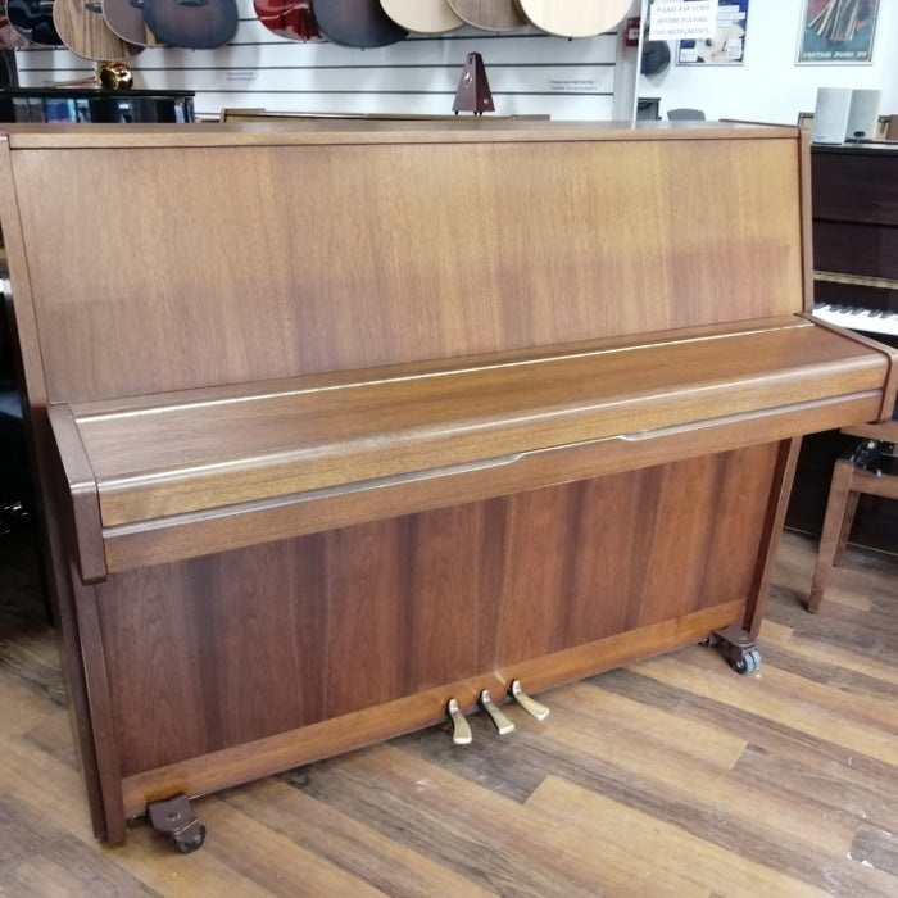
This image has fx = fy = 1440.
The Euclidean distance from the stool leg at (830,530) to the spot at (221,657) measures 1.42 m.
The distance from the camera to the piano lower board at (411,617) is 2.62 m.
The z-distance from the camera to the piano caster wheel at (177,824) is 2.45 m.
